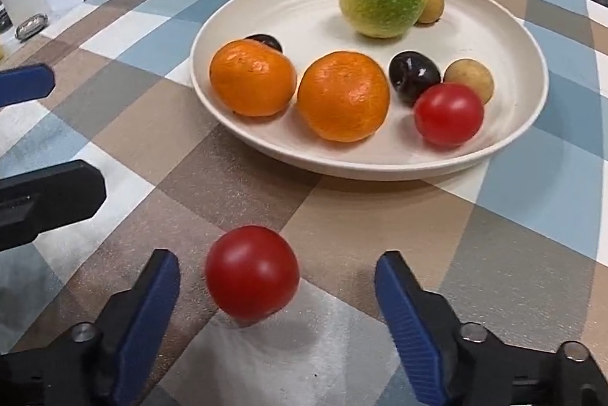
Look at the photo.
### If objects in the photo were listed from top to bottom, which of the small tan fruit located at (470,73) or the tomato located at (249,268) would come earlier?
The small tan fruit.

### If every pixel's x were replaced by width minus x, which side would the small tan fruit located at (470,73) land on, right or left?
Left.

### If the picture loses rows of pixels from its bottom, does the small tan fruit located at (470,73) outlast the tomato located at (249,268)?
Yes.

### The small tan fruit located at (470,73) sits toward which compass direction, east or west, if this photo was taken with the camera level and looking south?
West.

